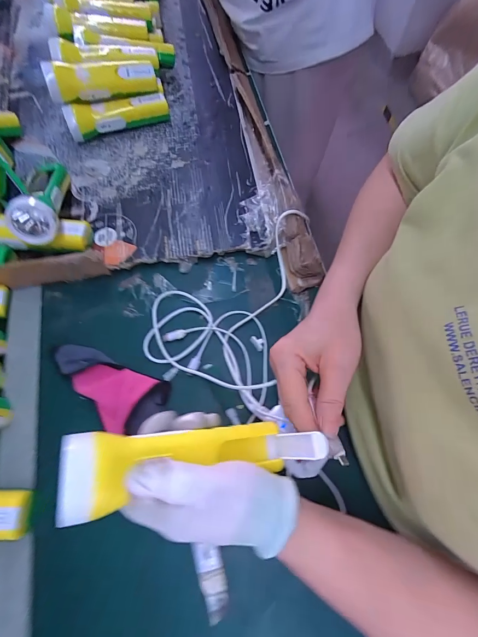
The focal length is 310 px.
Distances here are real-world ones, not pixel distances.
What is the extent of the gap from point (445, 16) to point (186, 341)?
2065 millimetres

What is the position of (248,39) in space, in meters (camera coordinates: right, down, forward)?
(0.018, -0.536, 0.598)

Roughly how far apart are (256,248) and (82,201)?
0.285 meters

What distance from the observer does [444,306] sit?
221 millimetres

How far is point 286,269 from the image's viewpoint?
436mm

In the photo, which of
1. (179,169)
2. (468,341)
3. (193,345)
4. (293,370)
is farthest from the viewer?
(179,169)

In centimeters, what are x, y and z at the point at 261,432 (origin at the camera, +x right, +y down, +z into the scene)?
(1.9, 9.7, 26.6)

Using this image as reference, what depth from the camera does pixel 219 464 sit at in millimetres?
225

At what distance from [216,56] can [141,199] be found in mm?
356

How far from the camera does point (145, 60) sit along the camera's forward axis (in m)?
0.517

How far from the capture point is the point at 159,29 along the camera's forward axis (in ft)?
2.064

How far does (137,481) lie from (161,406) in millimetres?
178

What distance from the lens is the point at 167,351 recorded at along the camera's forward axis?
1.297 ft

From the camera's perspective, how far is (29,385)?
387 mm

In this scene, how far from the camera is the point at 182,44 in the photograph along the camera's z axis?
2.110 ft

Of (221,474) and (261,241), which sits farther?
(261,241)

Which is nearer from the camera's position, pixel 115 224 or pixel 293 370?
pixel 293 370

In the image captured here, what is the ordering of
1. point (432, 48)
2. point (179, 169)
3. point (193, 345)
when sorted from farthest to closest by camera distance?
point (432, 48)
point (179, 169)
point (193, 345)

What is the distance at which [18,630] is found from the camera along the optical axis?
0.321 meters

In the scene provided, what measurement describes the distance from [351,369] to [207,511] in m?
0.150

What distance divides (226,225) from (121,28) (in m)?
0.439

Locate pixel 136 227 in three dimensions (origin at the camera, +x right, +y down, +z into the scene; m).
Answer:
(-0.152, -0.135, 0.460)

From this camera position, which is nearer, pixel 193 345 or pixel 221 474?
pixel 221 474
